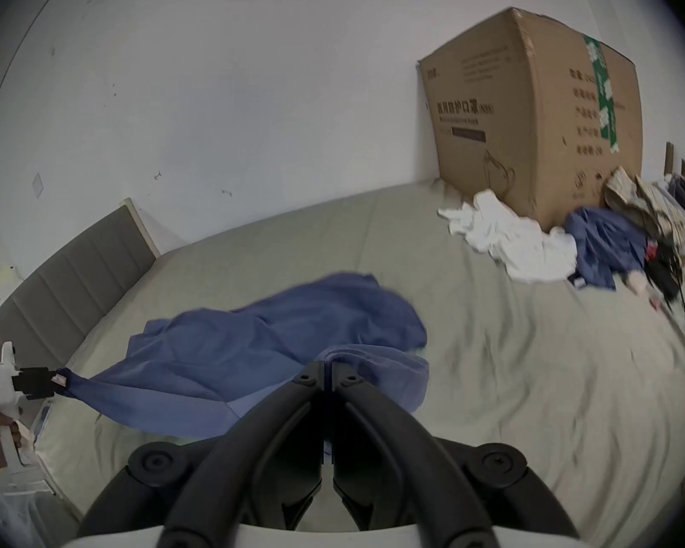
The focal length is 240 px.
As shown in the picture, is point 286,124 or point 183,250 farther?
point 183,250

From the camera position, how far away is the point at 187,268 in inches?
31.25

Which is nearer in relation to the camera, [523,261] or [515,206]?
[523,261]

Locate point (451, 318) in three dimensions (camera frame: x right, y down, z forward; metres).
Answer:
(0.167, 0.068, 0.344)

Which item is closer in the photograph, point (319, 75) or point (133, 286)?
point (319, 75)

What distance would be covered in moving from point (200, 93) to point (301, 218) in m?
0.716

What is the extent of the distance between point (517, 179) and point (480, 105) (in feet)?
0.704

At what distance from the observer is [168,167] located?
869mm

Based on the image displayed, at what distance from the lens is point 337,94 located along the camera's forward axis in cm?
75.4

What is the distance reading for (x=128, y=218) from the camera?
91.0cm

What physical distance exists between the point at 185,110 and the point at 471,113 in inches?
42.90

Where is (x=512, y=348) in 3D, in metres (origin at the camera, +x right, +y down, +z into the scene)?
(0.232, 0.102, 0.269)

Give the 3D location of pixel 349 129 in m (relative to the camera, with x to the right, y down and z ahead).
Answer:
(0.036, -0.564, 0.837)

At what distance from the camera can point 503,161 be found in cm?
45.0

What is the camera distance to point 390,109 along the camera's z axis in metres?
0.791

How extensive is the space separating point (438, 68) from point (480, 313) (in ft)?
2.490

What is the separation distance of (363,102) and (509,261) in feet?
2.568

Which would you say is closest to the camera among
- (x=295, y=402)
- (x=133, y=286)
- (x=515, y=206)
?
(x=295, y=402)

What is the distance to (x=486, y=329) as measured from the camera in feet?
1.011

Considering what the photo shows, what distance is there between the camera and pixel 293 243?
0.705m

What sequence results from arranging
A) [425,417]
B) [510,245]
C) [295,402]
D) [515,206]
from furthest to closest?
[515,206], [510,245], [425,417], [295,402]

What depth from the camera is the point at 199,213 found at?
1.012 m

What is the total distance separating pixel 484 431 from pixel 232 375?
351 millimetres
